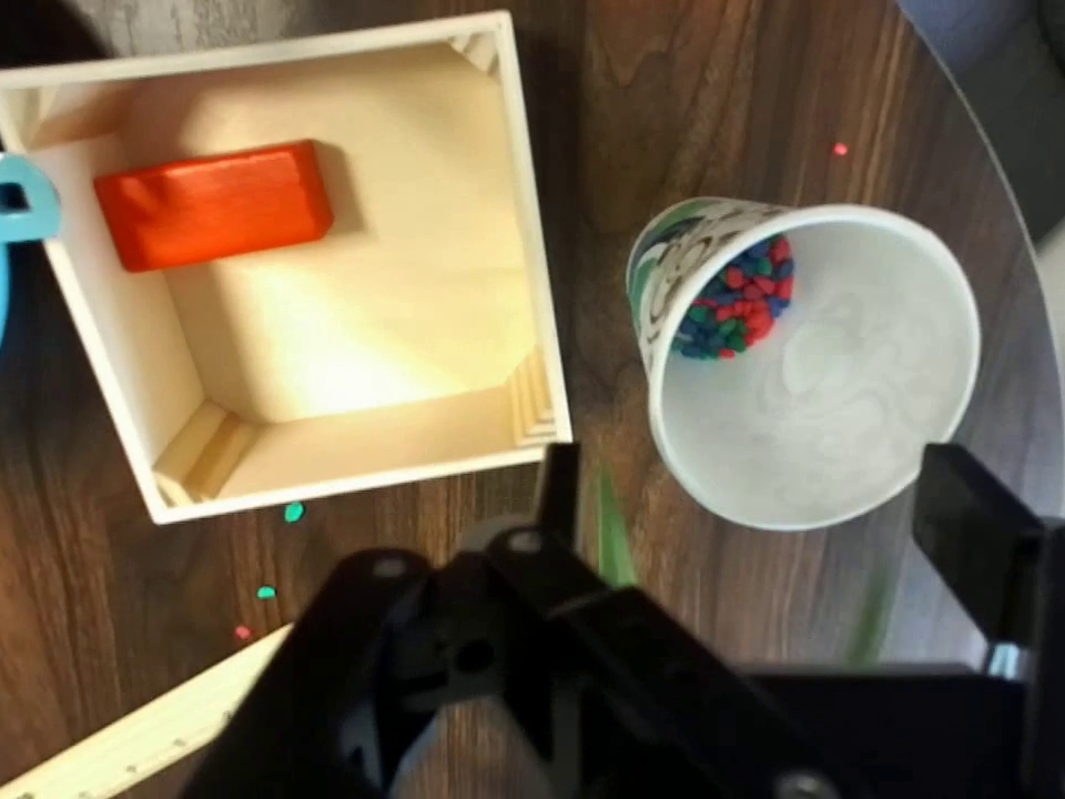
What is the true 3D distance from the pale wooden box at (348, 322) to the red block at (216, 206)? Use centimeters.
6.4 cm.
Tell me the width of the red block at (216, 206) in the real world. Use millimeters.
30 mm.
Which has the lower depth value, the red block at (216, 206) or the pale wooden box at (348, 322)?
The red block.
